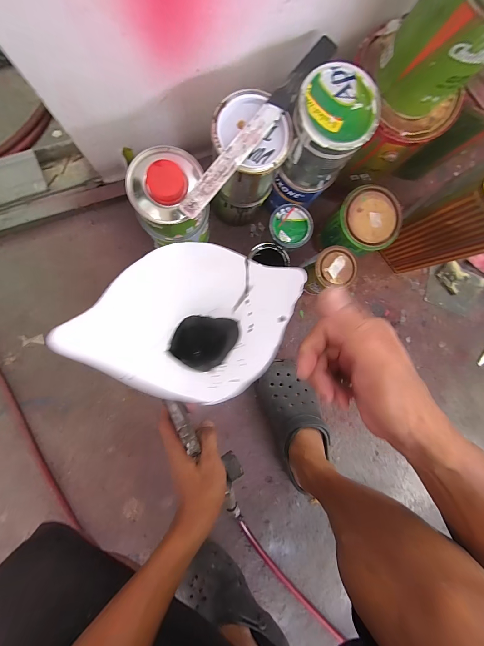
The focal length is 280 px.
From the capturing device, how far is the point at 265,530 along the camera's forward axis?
0.588 m

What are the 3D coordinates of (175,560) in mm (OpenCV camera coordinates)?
(-73, 260, 303)

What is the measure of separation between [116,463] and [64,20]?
0.644m

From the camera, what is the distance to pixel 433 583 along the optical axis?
0.627 feet

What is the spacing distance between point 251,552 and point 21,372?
595 millimetres

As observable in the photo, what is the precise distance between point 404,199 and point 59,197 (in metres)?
0.702

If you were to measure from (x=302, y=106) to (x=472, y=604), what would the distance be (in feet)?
1.535

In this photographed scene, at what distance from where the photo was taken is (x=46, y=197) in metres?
0.500

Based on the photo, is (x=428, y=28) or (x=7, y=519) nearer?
(x=428, y=28)

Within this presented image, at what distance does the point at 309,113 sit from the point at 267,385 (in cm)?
42.6

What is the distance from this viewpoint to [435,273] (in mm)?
620

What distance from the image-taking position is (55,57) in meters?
0.283

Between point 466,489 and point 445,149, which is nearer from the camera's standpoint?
point 466,489

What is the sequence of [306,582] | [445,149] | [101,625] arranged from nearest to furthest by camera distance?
[101,625] → [445,149] → [306,582]

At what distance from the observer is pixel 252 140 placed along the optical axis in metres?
0.346

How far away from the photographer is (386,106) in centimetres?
38.8

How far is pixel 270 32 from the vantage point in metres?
0.359

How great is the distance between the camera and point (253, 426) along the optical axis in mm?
581

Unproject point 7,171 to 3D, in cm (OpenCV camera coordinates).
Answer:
(-40.9, -26.5, 48.5)

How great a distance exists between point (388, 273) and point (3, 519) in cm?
92.9

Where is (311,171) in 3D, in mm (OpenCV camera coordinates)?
(107, -232, 426)

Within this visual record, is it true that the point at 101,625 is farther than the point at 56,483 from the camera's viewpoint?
No

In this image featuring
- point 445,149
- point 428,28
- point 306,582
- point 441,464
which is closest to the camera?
point 441,464
